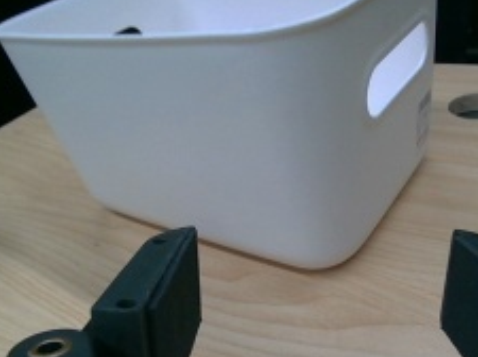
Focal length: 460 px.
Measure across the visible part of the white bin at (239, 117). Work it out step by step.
Real span ≈ 25.8 cm
Edge pixels: (54, 129), (428, 129)
Span in pixels = 428 - 54 = 374 px
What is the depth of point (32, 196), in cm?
43.4
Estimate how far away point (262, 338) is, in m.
0.26
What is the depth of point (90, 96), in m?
0.27
